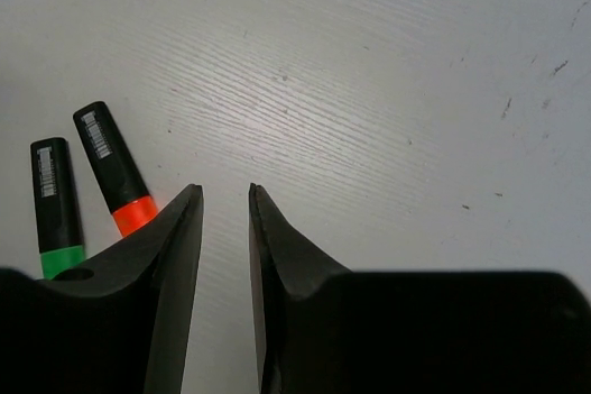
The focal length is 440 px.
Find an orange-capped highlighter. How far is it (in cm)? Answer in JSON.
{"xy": [122, 185], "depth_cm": 27.6}
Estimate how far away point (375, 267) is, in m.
0.27
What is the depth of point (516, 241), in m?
0.27
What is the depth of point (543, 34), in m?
0.28
